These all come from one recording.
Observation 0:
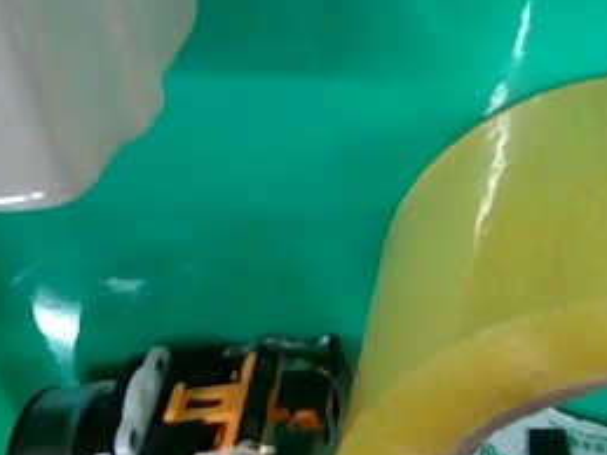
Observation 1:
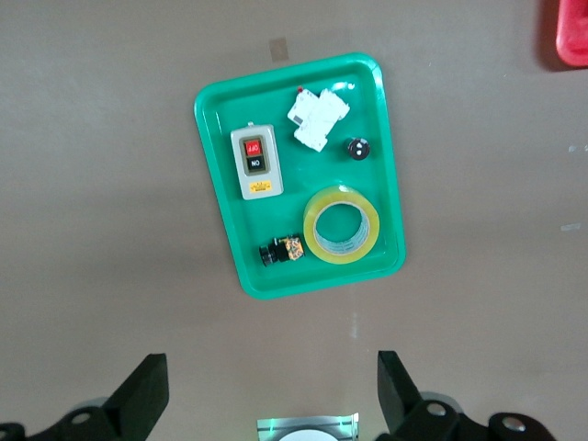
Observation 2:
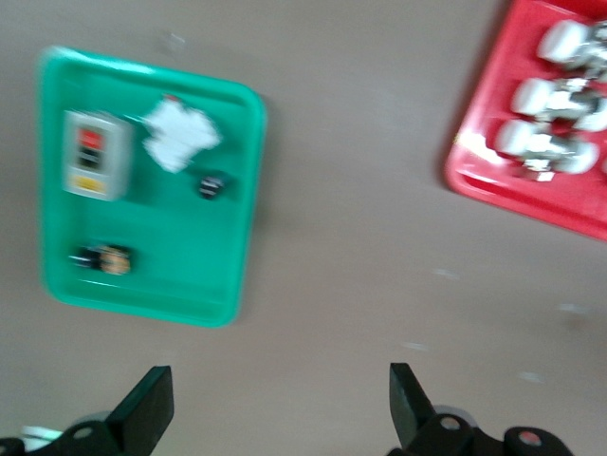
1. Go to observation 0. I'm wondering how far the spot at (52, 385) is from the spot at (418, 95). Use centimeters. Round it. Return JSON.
{"result_cm": 12}
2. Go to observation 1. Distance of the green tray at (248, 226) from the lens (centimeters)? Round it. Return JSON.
{"result_cm": 56}
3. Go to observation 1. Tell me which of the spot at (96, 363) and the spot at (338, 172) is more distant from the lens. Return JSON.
{"result": "spot at (96, 363)"}
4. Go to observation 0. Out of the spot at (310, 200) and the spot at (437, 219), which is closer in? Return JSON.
{"result": "spot at (437, 219)"}
